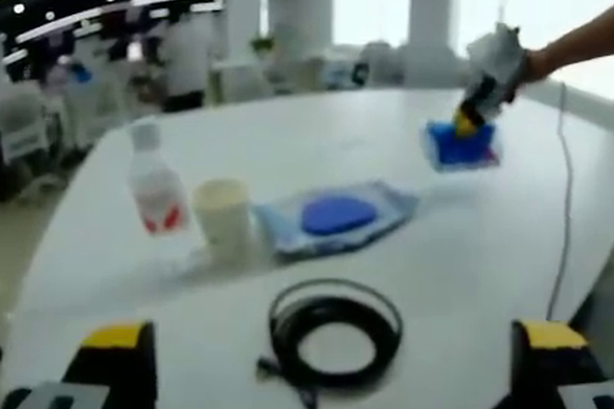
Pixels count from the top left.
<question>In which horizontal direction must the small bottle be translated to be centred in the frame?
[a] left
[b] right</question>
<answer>b</answer>
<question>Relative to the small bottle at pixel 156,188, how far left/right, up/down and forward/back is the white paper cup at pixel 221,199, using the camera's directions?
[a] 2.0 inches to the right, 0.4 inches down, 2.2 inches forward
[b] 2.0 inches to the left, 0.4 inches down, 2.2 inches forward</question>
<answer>a</answer>
